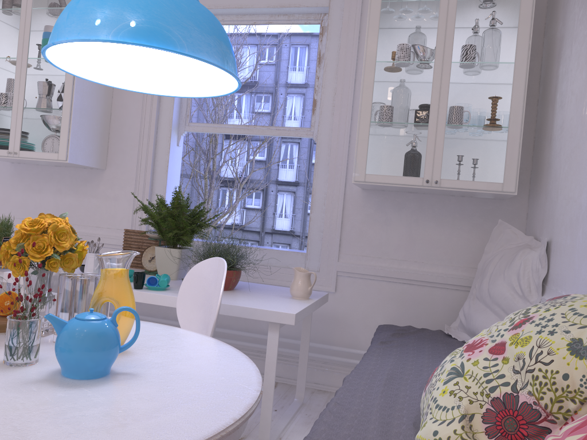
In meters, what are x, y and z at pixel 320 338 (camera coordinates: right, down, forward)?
(0.17, 0.74, 3.15)

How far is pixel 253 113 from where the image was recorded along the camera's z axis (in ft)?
11.3

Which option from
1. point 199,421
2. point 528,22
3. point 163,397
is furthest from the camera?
point 528,22

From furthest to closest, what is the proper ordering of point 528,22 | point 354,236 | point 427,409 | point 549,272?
1. point 354,236
2. point 528,22
3. point 549,272
4. point 427,409

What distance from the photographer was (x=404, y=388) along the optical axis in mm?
1719

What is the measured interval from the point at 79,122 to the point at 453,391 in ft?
9.62

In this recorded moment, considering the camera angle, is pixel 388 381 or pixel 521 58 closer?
pixel 388 381

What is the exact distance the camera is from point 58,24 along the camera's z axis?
4.39 feet

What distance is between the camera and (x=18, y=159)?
3.33 m

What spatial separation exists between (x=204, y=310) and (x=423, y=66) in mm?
1664

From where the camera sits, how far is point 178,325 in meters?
3.34

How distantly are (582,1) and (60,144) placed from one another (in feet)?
9.53

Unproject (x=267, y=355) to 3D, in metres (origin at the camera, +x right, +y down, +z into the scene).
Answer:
(-0.11, 0.59, 2.21)

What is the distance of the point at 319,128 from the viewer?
3.21 meters

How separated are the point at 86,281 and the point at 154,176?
2247 mm

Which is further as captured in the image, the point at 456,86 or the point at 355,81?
the point at 355,81

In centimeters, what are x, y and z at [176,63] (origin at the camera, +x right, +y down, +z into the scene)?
(-41, -54, 177)

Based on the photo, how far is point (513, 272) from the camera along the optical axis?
2.42 m

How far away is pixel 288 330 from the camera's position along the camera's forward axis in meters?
3.20

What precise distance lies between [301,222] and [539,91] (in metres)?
4.08

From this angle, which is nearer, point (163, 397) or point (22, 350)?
point (163, 397)

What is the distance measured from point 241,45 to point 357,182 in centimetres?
143

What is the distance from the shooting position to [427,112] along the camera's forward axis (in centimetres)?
262
